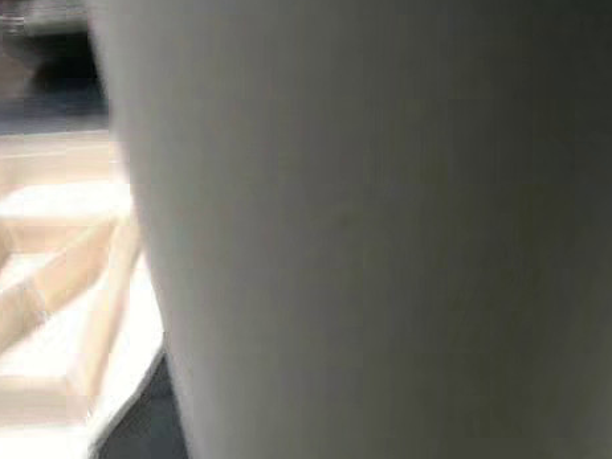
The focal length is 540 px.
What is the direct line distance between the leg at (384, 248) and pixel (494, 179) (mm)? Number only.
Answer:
10
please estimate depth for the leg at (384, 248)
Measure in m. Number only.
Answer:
0.044
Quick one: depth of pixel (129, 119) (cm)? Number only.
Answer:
4.8
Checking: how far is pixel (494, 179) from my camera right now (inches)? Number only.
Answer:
1.6
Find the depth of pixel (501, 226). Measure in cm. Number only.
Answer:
4.2
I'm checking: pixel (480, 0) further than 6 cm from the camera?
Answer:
No
